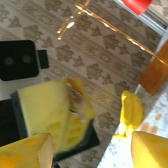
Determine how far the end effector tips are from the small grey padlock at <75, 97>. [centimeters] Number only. 3.4
